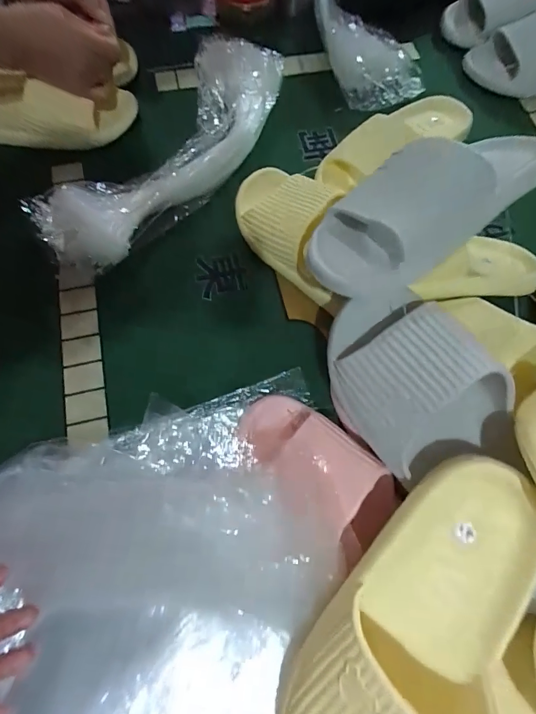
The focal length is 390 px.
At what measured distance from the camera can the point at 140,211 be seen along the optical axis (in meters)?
0.422

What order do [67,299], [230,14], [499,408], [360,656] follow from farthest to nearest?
[230,14] > [67,299] > [499,408] > [360,656]

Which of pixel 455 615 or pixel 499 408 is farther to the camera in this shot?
pixel 499 408

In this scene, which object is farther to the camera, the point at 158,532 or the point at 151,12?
the point at 151,12

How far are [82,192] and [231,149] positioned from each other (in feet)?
0.596

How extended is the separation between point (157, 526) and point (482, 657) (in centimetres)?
23.9

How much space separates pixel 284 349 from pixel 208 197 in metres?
0.205

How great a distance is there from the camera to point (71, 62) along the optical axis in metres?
0.423

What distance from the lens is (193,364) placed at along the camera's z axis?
46.3cm

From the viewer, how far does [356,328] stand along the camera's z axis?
15.39 inches

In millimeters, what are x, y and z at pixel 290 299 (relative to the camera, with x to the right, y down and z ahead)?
(25, -65, 435)

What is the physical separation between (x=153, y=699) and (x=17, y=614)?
0.411 ft

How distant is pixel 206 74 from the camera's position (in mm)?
558

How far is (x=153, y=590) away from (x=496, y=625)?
0.245 meters

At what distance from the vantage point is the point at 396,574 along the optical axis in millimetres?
274

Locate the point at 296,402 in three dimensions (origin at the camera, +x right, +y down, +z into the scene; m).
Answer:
(0.027, 0.044, 0.377)

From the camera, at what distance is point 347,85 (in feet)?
1.794

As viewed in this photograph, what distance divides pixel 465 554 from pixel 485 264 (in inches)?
12.39

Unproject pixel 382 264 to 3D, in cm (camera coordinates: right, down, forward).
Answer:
(9.6, -7.7, 32.3)

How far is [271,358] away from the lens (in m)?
0.443

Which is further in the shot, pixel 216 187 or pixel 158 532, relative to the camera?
pixel 216 187

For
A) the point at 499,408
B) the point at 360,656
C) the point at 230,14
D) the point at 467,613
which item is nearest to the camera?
the point at 360,656

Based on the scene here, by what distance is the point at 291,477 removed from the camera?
11.97 inches
